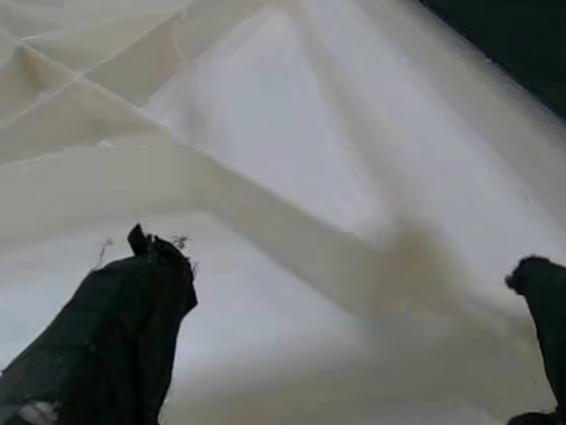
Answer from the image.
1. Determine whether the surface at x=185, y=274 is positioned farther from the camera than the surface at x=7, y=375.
Yes.
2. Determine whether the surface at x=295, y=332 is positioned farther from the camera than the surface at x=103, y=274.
Yes.
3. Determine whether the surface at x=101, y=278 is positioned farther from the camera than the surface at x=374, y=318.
No.
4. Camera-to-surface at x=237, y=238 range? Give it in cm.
Approximately 17.9cm.
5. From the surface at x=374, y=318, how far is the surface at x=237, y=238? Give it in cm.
Approximately 5.4cm.
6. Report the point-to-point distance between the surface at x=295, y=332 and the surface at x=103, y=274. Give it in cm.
Approximately 7.7cm.
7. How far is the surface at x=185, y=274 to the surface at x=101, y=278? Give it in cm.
Approximately 2.2cm.
